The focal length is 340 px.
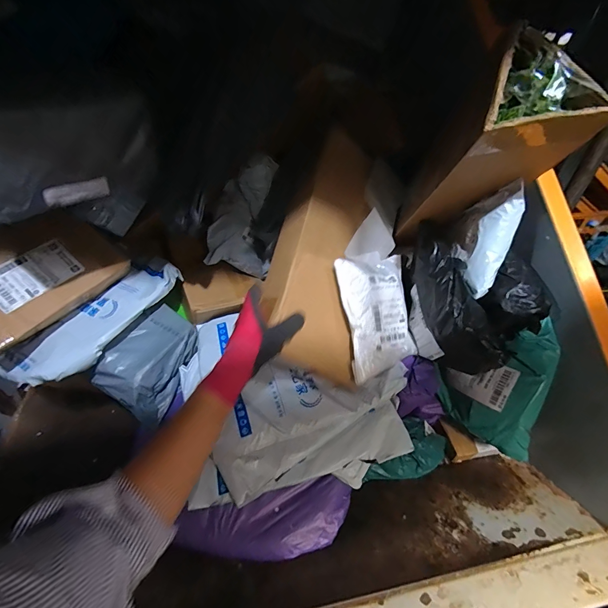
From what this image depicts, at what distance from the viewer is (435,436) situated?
63.4 centimetres

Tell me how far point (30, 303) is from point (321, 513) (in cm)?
55.9

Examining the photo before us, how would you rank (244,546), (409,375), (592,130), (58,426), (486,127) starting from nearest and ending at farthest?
(486,127) < (592,130) < (244,546) < (409,375) < (58,426)

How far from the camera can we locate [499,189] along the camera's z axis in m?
0.513

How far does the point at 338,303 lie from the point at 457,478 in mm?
410

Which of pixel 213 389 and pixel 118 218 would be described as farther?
pixel 118 218

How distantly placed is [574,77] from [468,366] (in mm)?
377

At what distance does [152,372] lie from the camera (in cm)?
57.9

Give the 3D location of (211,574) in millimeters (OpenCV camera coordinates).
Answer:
(-132, 385, 478)

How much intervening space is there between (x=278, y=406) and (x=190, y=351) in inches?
8.15

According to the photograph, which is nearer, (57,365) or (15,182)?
(15,182)

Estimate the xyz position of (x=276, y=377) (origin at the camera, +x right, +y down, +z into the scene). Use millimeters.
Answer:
(-48, 130, 593)

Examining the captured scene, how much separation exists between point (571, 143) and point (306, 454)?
0.559 metres

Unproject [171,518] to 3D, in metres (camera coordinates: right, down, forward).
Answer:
(-0.147, 0.238, 0.373)

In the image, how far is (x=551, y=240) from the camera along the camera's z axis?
536 millimetres

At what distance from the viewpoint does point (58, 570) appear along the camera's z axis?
25.6 cm

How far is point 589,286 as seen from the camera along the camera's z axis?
1.633 ft

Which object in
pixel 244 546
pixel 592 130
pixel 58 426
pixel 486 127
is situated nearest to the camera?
pixel 486 127

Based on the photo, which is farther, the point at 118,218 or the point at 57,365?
the point at 118,218

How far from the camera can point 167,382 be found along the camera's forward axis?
0.613m

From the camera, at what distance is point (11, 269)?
0.535 metres

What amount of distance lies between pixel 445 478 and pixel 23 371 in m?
0.751

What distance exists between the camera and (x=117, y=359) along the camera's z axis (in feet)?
1.888
